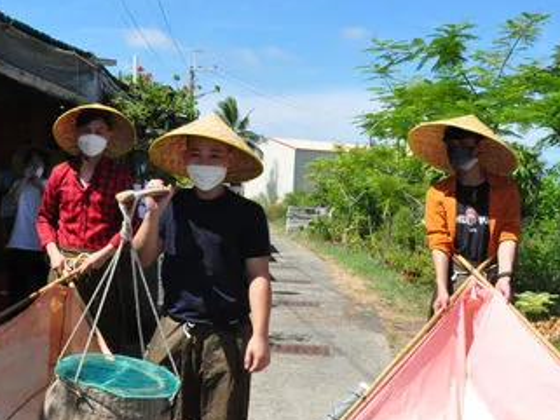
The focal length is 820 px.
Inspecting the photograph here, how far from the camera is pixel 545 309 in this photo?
34.1 feet

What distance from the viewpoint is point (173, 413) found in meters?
3.75

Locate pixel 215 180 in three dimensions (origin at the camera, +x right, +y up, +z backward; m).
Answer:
(-0.31, 0.14, -3.86)

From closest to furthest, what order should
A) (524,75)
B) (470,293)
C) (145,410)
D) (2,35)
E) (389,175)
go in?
(145,410), (470,293), (2,35), (524,75), (389,175)

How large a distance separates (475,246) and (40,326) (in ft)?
8.31

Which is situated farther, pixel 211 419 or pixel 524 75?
pixel 524 75

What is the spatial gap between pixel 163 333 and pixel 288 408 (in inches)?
100

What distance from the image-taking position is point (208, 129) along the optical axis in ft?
12.7

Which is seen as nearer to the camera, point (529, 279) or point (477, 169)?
point (477, 169)

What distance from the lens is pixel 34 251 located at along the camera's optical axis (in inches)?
275

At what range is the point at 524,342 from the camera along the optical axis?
446 cm

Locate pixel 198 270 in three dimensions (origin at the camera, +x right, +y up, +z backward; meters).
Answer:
(-0.39, -0.29, -3.82)

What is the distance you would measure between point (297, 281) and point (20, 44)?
9.95 metres

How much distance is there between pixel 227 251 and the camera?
3797mm

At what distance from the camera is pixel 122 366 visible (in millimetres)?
3894

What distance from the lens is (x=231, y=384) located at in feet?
12.3

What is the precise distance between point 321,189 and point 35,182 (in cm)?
2763

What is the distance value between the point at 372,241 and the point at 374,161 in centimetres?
677

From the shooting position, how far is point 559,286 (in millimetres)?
11348

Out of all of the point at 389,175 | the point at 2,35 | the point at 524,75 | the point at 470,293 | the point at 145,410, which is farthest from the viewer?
the point at 389,175

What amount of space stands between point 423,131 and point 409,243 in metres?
14.8

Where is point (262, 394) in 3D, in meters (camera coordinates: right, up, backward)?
(-0.14, -1.48, -6.52)
